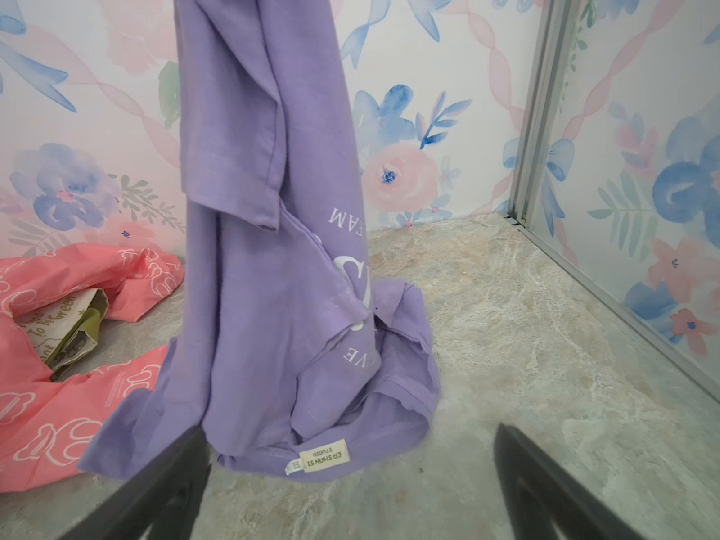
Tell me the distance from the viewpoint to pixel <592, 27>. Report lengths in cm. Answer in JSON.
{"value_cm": 41.8}
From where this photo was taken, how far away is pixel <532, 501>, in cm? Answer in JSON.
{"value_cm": 7.0}
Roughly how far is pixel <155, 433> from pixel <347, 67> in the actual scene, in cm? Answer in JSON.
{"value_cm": 49.3}
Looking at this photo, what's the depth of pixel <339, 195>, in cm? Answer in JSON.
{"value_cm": 19.8}
